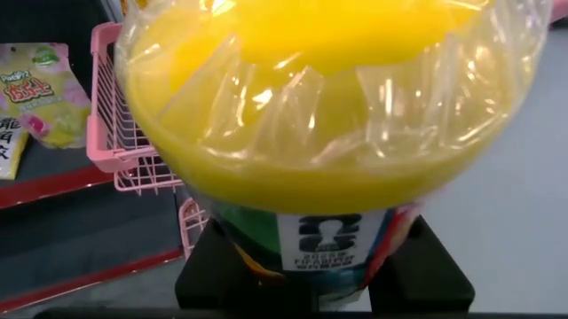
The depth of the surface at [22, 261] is 0.85 metres.
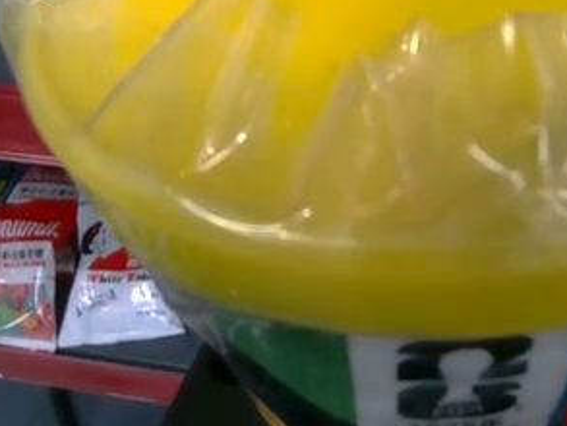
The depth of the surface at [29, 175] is 0.84 metres.
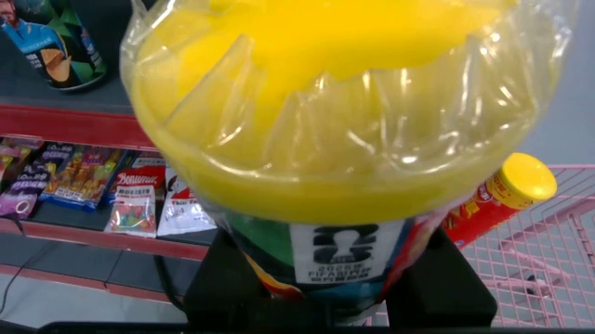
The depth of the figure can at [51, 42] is 0.30 metres.
